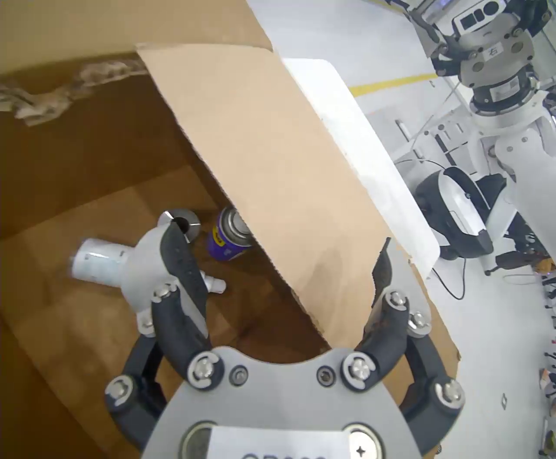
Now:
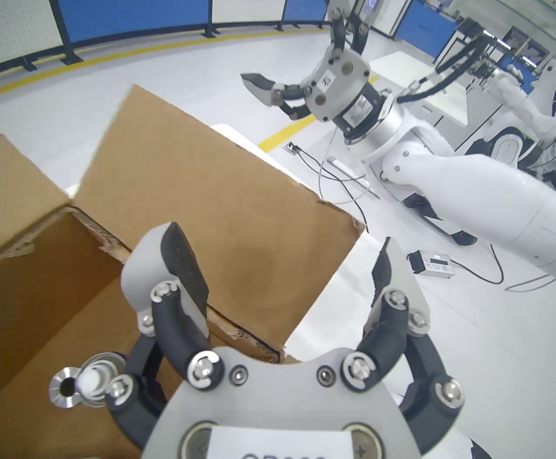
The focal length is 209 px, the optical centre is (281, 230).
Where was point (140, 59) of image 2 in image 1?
out of view
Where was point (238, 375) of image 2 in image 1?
on the gripper
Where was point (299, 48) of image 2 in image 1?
[364, 16]
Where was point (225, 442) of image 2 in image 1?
on the gripper
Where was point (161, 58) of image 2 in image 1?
out of view
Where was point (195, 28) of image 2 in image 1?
out of view
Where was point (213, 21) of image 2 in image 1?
out of view
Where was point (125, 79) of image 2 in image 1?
out of view
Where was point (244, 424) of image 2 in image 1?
on the gripper
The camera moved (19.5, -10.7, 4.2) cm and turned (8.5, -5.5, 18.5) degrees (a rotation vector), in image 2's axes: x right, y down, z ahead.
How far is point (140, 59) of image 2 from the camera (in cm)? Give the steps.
In image 1: out of view, so can't triangulate
Depth ≈ 165.5 cm
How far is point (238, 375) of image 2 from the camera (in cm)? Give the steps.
In image 1: it moves with the camera, so can't triangulate
Depth ≈ 6.0 cm
